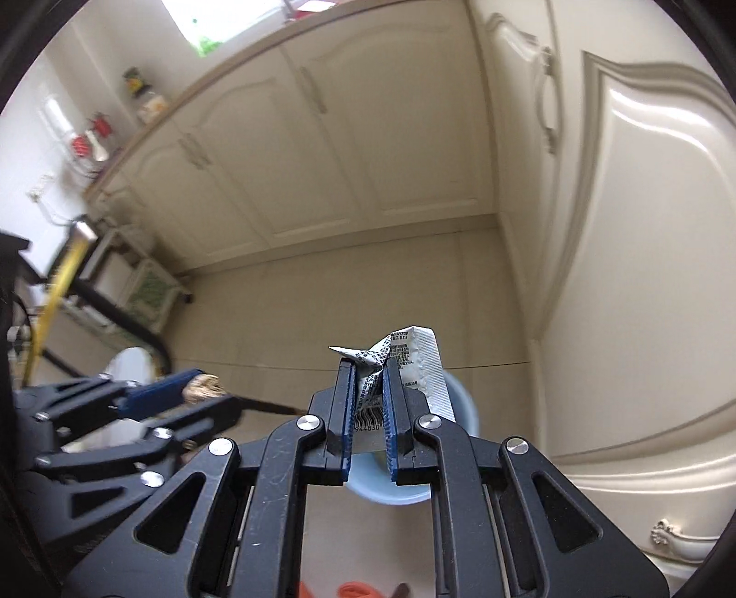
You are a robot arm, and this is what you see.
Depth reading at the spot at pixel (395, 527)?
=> 19.7 in.
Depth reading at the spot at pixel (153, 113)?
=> 34.1 in.
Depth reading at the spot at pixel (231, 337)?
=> 39.1 in.
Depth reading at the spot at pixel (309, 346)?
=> 33.9 in.
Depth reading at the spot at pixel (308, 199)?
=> 33.3 in.
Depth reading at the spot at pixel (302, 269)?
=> 41.8 in.
